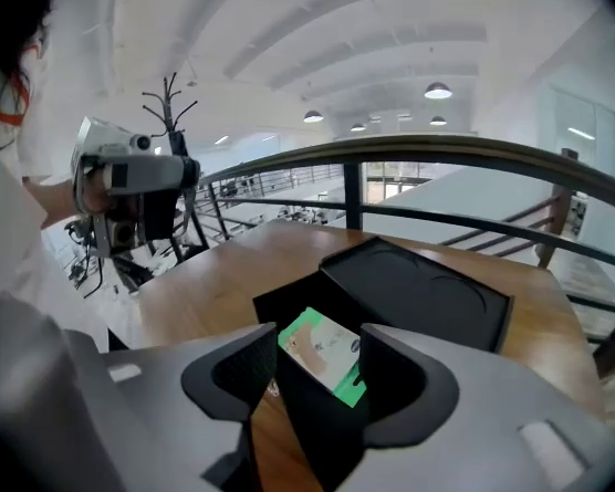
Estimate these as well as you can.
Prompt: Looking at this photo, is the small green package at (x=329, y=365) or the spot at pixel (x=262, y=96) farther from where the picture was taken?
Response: the spot at pixel (x=262, y=96)

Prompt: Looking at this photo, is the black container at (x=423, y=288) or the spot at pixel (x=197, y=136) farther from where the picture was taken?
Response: the spot at pixel (x=197, y=136)

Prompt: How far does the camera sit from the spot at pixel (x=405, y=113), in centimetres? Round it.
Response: about 353 cm

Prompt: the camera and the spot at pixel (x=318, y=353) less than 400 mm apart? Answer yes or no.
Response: yes

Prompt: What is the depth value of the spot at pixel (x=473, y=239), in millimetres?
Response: about 1293 mm

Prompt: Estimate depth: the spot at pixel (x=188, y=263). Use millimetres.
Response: about 496 mm

